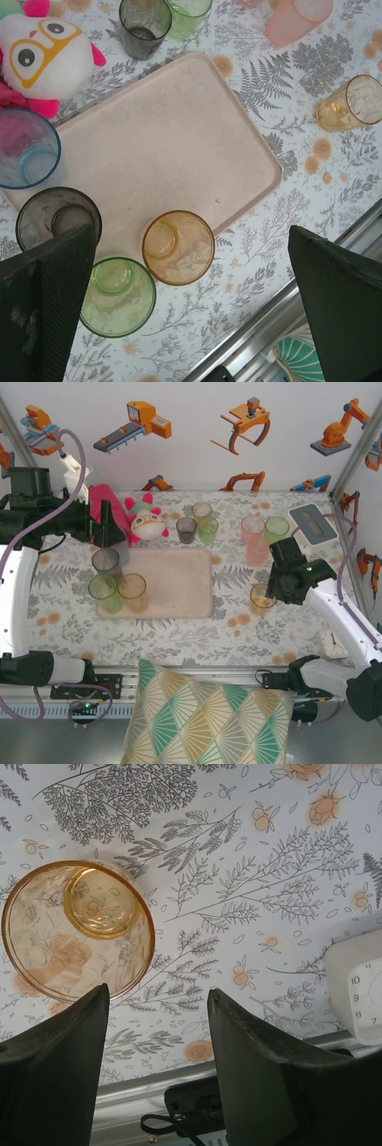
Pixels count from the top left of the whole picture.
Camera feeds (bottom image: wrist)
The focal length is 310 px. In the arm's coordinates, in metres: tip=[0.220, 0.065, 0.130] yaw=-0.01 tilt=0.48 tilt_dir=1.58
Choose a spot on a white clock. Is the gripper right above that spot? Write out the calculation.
White clock: at (375, 983)
Going straight down, the gripper lands at: (162, 921)
Error right in the picture ~ 0.176 m
Error up in the picture ~ -0.045 m
Picture right, in the arm's axes = (cos(yaw), sin(yaw)) = (cos(-0.01), sin(-0.01)) = (1.000, -0.010)
Picture up, in the arm's axes = (-sin(yaw), cos(yaw)) = (0.010, 1.000)
Move = error right * picture right + error up * picture up = 0.176 * (1.000, -0.010) + (-0.045) * (0.010, 1.000) = (0.176, -0.047) m
New position = tip + move = (0.220, 0.065) + (0.176, -0.047) = (0.396, 0.018) m
Length of the move = sqrt(0.176**2 + (-0.047)**2) = 0.182 m
Lined up (within 0.02 m)? 0.182 >= 0.02, so no
